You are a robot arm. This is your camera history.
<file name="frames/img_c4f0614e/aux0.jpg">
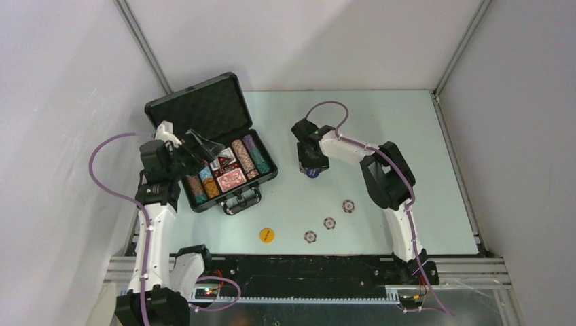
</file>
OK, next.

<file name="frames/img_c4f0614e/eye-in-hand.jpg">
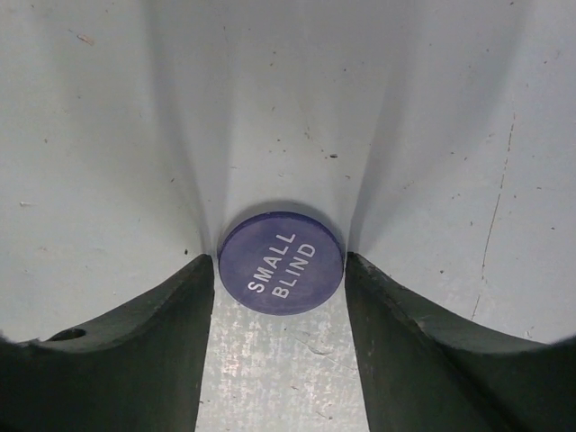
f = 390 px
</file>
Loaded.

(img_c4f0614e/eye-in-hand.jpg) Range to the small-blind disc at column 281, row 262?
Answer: 0.146 m
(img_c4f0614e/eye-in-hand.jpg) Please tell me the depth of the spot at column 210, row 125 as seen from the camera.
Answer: 0.123 m
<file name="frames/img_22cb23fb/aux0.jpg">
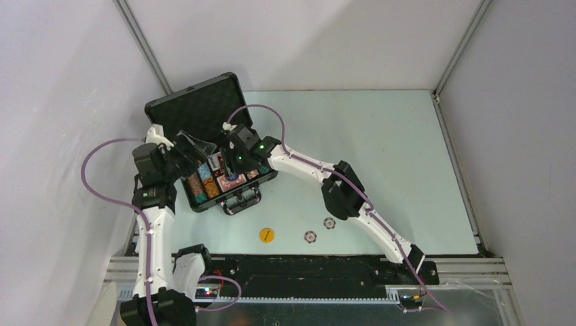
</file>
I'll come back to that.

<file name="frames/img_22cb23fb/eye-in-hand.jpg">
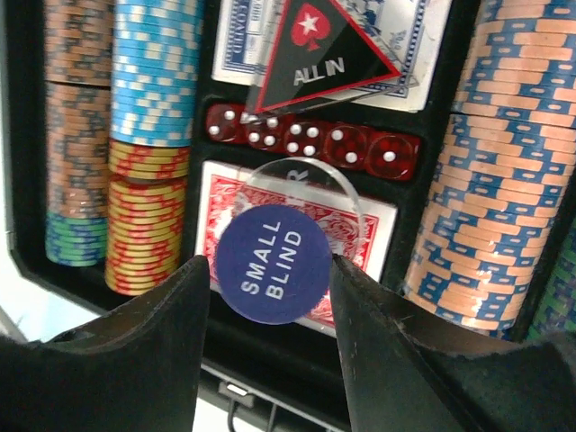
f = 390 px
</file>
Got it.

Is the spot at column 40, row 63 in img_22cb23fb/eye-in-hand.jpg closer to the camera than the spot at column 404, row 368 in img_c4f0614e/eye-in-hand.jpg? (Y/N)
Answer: N
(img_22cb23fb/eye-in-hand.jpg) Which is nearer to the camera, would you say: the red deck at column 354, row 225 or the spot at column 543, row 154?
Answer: the spot at column 543, row 154
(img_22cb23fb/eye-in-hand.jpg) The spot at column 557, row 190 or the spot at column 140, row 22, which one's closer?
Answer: the spot at column 557, row 190
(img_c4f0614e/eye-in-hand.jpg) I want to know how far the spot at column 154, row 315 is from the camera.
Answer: 0.086 m
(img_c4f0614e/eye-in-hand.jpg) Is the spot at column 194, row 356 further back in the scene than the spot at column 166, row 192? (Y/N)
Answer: N
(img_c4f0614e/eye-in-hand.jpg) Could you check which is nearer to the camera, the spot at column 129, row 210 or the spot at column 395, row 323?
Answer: the spot at column 395, row 323
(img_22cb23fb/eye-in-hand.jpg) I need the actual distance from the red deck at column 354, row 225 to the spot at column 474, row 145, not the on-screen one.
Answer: 0.053 m
